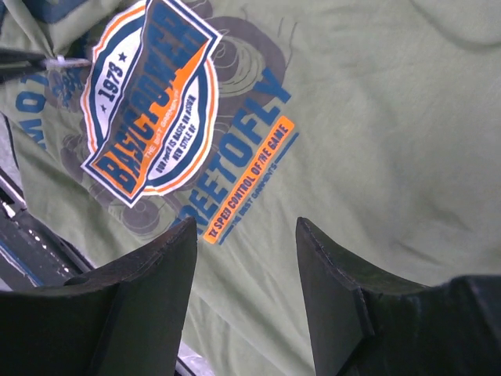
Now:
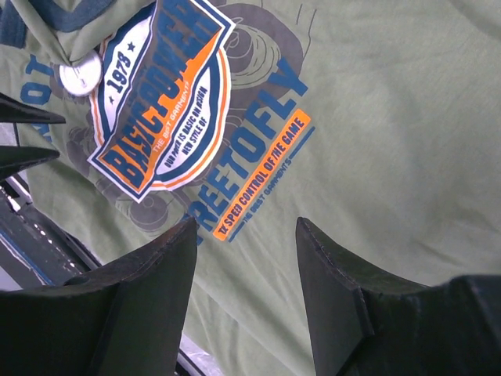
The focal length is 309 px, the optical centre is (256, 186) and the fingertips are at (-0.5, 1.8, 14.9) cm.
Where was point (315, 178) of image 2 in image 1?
[300, 181]
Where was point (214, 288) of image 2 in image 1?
[204, 290]
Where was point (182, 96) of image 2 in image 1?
[172, 104]
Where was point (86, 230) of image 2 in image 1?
[80, 235]
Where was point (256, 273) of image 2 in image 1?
[245, 275]
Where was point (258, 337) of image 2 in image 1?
[249, 338]
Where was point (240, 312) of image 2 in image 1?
[231, 313]
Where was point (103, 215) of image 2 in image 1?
[97, 219]
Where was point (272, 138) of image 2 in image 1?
[258, 143]
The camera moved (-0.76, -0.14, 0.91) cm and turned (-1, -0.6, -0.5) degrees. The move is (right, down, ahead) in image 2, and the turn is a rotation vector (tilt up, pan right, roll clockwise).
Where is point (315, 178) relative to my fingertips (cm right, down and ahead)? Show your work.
In image 1: (300, 181)
Lens distortion: small
With the camera's turn undone = (300, 181) rotated by (1, 0.6, 0.5) degrees = (303, 176)
Shift in x = 303 - 315 = -12 px
Pixels from centre = 303 - 256 = 47 px
Depth = (focal length * move right - pixels from centre * move ahead) / shift = (309 * (-0.76) - 47 * 0.91) / (-12) = (-234.84 - 42.77) / (-12) = -277.61 / (-12) = 23.1 cm
Right of the camera = (x - centre x) * depth / focal length = (315 - 256) * 23.1 / 309 = 4.4 cm
Down from the camera = (y - centre y) * depth / focal length = (178 - 186) * 23.1 / 309 = -0.6 cm
Offset = (right, down, depth) - fingertips = (4.4, -0.6, 23.1) - (-0.5, 1.8, 14.9) = (4.9, -2.4, 8.2) cm
Between the fingers? no
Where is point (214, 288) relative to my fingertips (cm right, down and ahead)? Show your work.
In image 1: (204, 290)
Lens distortion: small
With the camera's turn undone = (204, 290) rotated by (1, 0.6, 0.5) degrees = (207, 283)
Shift in x = 207 - 214 = -7 px, too small to triangulate
Estimated depth ≈ 28.3 cm
Right of the camera = (x - centre x) * depth / focal length = (214 - 256) * 28.3 / 309 = -3.8 cm
Down from the camera = (y - centre y) * depth / focal length = (288 - 186) * 28.3 / 309 = 9.3 cm
Offset = (right, down, depth) - fingertips = (-3.8, 9.3, 28.3) - (-0.5, 1.8, 14.9) = (-3.3, 7.5, 13.4) cm
Between the fingers? no
